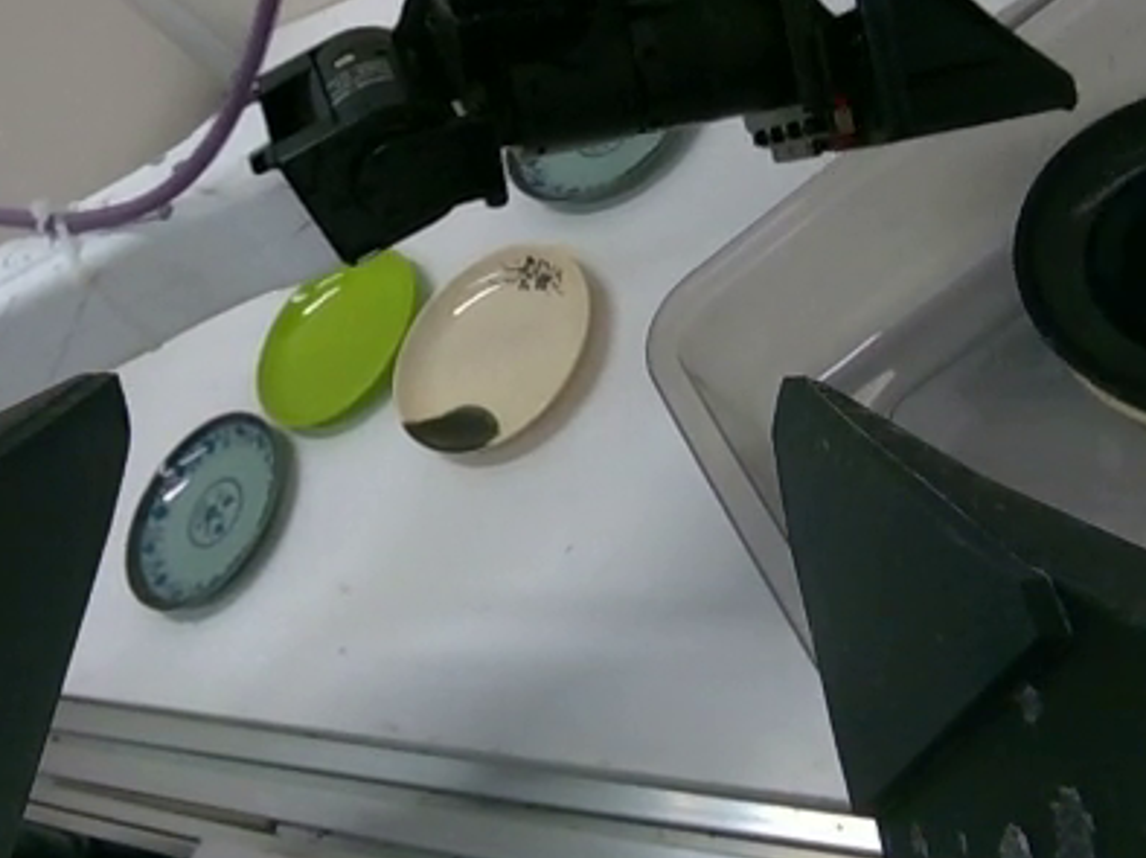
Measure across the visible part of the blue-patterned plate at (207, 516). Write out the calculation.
True span ~ 14.8 cm
Opposite edges: (154, 605), (261, 418)
Span in pixels = sqrt((261 - 154)**2 + (605 - 418)**2) = 215 px
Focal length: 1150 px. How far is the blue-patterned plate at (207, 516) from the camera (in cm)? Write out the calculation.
Distance from the camera = focal length * true span / span in pixels = 1150 * 14.8 / 215 = 79.2 cm
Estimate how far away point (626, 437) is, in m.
0.64
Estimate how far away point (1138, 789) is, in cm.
6.6
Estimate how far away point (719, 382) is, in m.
0.55
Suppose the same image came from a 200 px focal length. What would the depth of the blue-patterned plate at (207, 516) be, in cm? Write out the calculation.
Distance from the camera = focal length * true span / span in pixels = 200 * 14.8 / 215 = 13.8 cm
